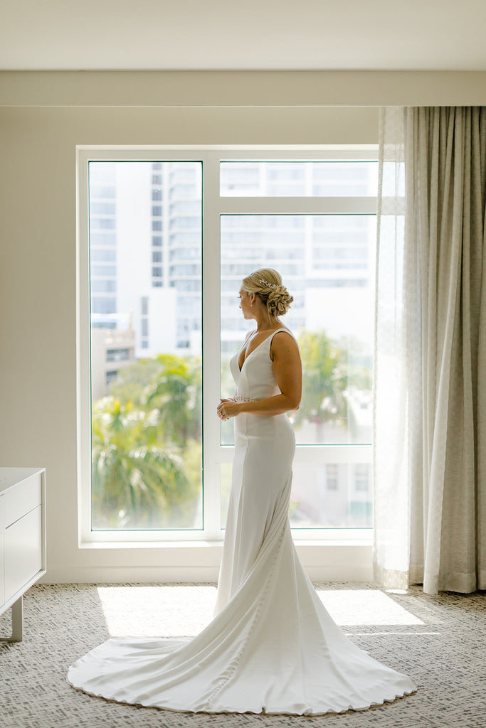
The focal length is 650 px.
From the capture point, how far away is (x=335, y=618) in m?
3.46

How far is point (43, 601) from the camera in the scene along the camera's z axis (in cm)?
371

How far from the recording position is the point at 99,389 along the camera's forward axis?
4207 millimetres

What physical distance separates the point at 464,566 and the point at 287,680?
174 cm

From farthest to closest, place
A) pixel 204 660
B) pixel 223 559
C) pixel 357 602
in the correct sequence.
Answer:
1. pixel 357 602
2. pixel 223 559
3. pixel 204 660

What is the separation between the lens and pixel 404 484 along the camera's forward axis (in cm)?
395

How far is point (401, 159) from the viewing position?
12.9 ft

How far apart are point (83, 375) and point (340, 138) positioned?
2.19m

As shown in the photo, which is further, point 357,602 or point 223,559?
point 357,602

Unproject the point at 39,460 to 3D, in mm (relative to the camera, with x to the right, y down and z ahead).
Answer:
(-1253, 594, 4020)

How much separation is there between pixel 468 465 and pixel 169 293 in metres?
2.12

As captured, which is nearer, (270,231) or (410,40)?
(410,40)

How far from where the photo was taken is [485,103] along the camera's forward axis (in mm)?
3723

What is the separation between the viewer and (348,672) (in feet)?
8.57

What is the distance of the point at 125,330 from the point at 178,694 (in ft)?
7.68

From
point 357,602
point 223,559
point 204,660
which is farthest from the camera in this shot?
point 357,602

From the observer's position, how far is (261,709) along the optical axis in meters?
2.37

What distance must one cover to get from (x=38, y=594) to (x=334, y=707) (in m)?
2.08

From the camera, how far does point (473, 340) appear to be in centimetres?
391

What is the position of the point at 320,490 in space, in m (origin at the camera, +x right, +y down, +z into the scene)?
(0.51, 0.83, 4.28)

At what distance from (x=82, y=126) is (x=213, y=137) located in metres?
0.80

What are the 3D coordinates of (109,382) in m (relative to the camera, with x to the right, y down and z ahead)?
(-0.86, 0.12, 4.20)
